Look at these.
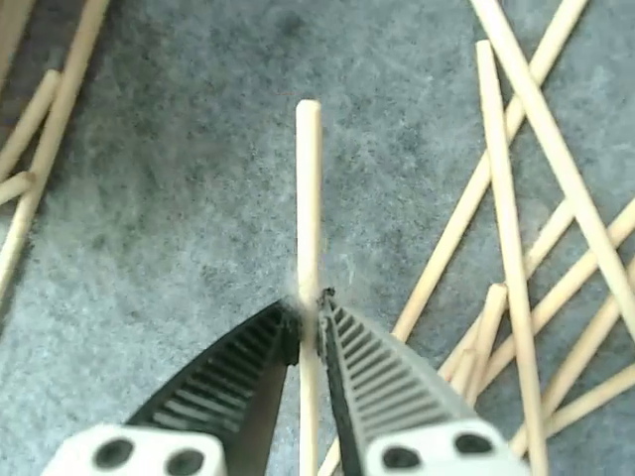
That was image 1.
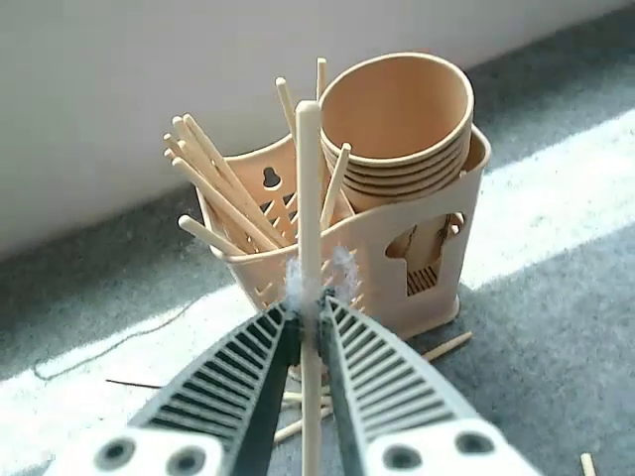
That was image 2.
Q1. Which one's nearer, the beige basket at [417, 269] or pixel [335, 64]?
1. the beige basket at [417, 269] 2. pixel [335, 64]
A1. 1

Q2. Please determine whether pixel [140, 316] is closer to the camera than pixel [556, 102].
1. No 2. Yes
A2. 2

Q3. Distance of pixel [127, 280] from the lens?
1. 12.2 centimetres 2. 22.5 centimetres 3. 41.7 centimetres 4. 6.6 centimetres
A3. 3

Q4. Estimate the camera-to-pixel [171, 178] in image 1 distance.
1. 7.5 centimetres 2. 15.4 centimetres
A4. 2

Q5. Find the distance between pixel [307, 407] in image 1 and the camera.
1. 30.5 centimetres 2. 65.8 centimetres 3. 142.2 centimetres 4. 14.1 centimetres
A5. 4

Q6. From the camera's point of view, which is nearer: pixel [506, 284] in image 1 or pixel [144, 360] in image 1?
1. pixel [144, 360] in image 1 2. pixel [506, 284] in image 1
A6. 2

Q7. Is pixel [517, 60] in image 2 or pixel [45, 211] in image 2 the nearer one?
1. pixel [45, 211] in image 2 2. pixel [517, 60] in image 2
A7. 1

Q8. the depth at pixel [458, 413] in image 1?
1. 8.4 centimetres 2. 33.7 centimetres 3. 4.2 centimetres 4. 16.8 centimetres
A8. 1

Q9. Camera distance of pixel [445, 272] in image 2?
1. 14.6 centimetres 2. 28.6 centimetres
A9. 2

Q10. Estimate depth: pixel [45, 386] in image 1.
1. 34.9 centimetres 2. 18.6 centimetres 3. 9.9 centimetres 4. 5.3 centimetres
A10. 2

